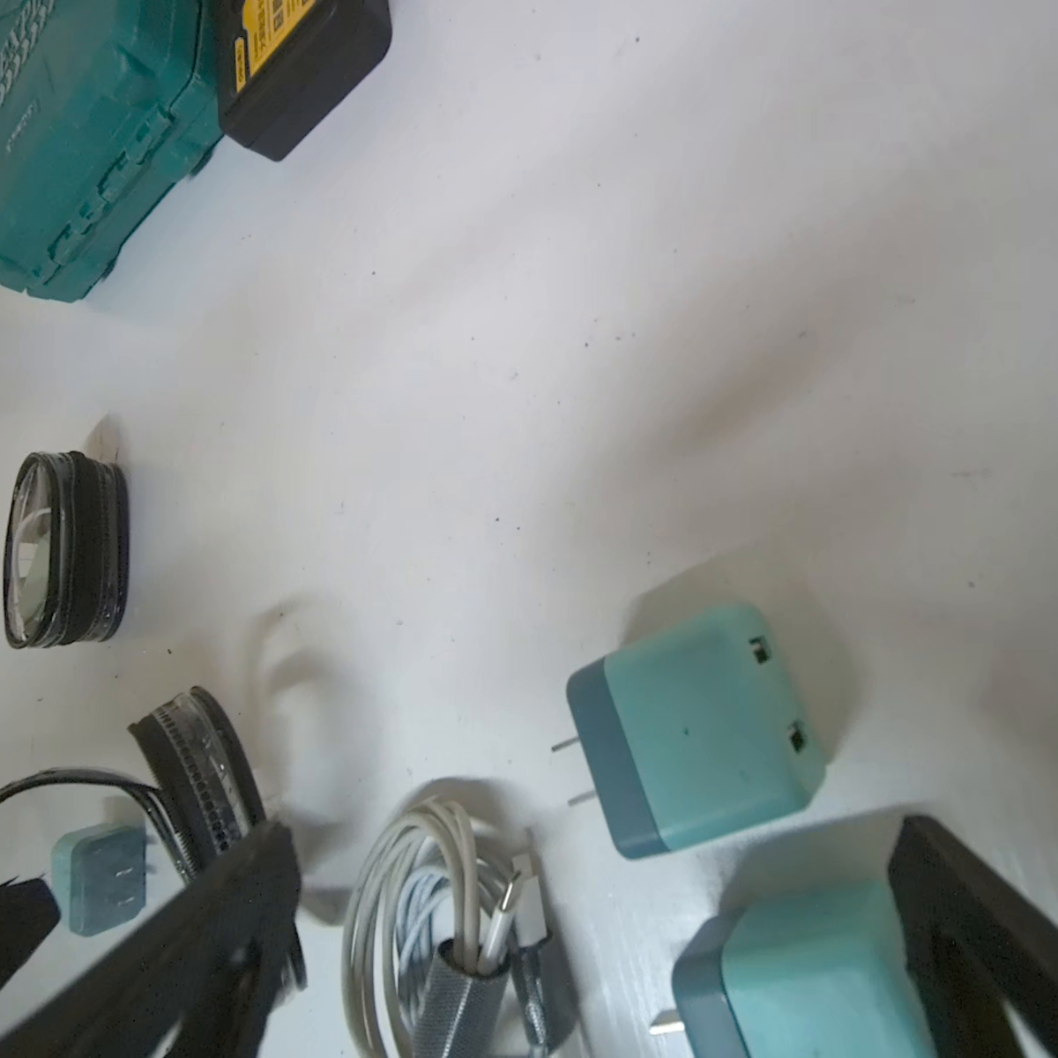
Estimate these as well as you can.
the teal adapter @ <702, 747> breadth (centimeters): 5
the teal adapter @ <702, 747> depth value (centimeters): 12
